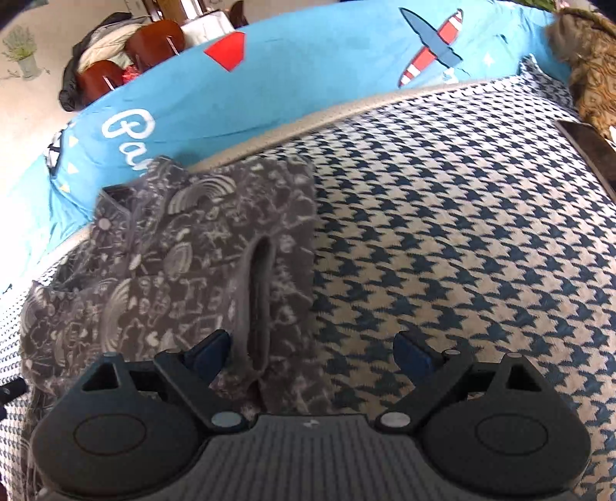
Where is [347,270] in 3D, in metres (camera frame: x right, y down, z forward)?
(0.026, 0.002, 0.200)

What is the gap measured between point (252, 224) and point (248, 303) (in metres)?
0.091

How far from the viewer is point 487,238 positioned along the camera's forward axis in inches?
7.04

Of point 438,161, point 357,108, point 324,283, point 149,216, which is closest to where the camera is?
point 324,283

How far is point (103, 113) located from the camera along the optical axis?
11.42 inches

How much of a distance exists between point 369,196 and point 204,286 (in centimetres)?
15.2

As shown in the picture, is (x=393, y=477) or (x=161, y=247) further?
(x=161, y=247)

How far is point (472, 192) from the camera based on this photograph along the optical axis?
0.679 feet

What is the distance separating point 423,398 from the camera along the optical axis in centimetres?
6.3

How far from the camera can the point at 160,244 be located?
251mm

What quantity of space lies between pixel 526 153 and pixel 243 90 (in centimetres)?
34.6

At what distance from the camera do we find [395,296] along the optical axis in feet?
0.580

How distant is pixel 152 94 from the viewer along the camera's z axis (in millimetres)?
296

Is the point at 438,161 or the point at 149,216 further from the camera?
the point at 149,216

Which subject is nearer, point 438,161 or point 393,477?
point 393,477

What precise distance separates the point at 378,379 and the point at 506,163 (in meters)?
0.230

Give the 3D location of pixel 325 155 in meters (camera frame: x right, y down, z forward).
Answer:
(0.016, -0.120, 0.290)

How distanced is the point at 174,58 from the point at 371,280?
1.262 feet

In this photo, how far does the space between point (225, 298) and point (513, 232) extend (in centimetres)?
21.1

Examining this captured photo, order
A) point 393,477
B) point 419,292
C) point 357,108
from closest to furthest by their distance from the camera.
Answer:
point 393,477 < point 419,292 < point 357,108

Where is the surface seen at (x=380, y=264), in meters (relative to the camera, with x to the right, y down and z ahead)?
(0.049, -0.002, 0.194)

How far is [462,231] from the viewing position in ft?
0.622

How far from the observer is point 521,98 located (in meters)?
0.288
